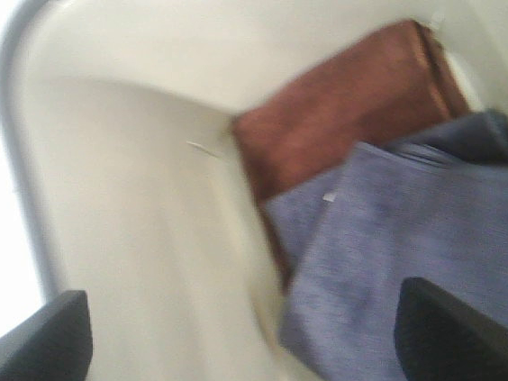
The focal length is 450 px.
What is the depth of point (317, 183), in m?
0.33
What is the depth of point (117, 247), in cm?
24.8
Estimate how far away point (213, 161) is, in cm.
39.3
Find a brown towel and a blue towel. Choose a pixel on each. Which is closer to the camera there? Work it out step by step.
Brown towel: at (344, 107), depth: about 33.0 cm
Blue towel: at (398, 234), depth: about 28.3 cm
Depths: 28.3 < 33.0
Closer: blue towel
